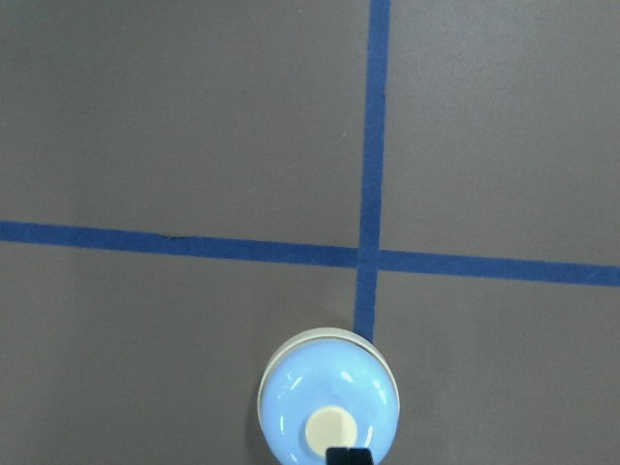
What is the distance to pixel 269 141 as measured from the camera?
212 mm

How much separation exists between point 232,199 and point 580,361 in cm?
18.0

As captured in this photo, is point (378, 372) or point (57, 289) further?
point (57, 289)

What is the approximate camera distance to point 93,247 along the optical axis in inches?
8.34

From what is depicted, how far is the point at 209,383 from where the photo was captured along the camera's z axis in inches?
8.28

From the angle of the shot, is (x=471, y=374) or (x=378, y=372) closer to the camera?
(x=378, y=372)

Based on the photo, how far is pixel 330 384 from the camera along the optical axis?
0.571 feet

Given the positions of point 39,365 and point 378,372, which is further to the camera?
point 39,365

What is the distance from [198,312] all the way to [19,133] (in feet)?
0.398

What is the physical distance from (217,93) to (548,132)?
0.157m

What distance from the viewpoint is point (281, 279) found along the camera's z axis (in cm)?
21.1

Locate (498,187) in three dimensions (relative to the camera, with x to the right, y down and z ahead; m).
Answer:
(0.089, -0.020, 0.210)

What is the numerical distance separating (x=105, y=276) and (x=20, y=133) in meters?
0.080

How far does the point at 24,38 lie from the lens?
0.214 metres

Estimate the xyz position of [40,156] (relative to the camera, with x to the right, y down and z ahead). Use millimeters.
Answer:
(-129, -36, 213)

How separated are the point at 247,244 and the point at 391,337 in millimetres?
81

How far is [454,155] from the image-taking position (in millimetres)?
211

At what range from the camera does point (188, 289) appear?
0.211 m

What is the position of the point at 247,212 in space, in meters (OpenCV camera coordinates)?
(-0.030, -0.009, 0.211)

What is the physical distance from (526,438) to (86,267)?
0.222m

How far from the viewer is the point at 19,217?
8.36 inches
